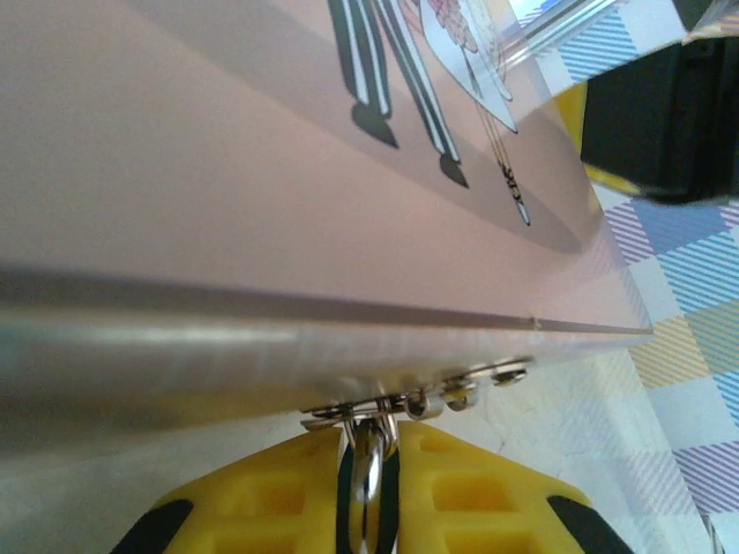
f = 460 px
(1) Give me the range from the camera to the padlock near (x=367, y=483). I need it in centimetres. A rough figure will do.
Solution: 7 cm
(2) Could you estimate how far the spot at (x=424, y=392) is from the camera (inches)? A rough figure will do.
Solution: 3 in
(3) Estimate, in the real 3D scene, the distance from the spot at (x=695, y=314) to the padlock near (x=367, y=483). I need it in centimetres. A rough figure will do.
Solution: 71 cm
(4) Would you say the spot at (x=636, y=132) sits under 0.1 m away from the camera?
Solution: no
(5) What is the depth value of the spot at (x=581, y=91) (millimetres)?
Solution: 197 mm
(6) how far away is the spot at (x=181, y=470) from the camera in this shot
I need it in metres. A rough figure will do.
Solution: 0.10 m
